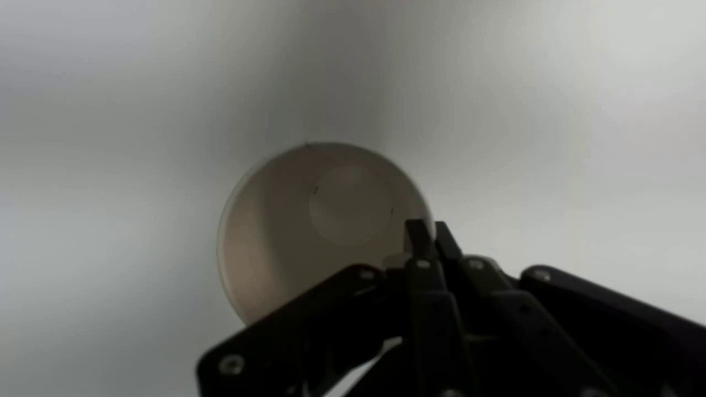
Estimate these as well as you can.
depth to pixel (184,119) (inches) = 14
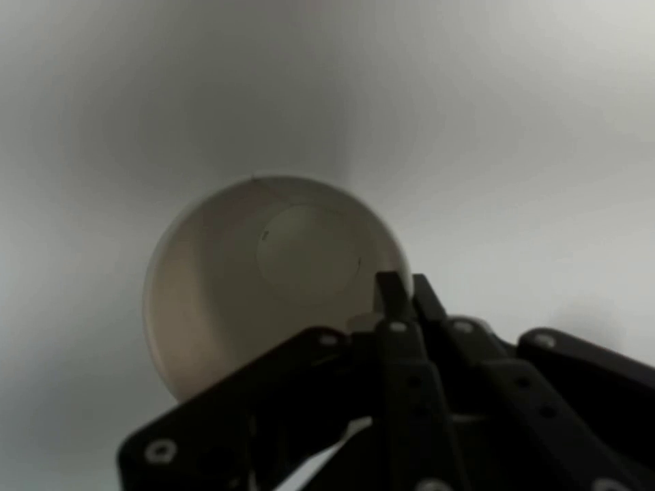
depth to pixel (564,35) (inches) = 11
